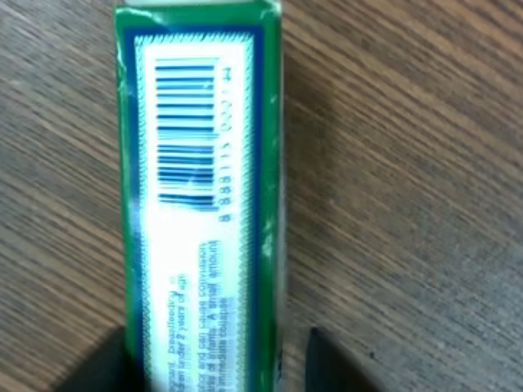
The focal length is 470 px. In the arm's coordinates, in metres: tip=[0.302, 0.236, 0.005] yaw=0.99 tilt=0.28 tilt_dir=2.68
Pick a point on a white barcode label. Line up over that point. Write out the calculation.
White barcode label: at (196, 65)
Going straight down, the gripper lands at: (217, 348)
Error right in the image ≈ -0.002 m
Error up in the image ≈ 0.055 m
Image right, in the arm's axes = (cos(yaw), sin(yaw)) = (cos(0.99), sin(0.99)) = (0.549, 0.836)
Image up, in the arm's axes = (-sin(yaw), cos(yaw)) = (-0.836, 0.549)
Move = error right × image right + error up × image up = -0.002 × (0.549, 0.836) + 0.055 × (-0.836, 0.549) = (-0.047, 0.029) m
Goal = tip + move = (0.302, 0.236) + (-0.047, 0.029) = (0.255, 0.265) m
Length of the move = √((-0.047)² + 0.029²) = 0.055 m
Lined up already (within 0.02 m)? 0.055 ≥ 0.02, so no
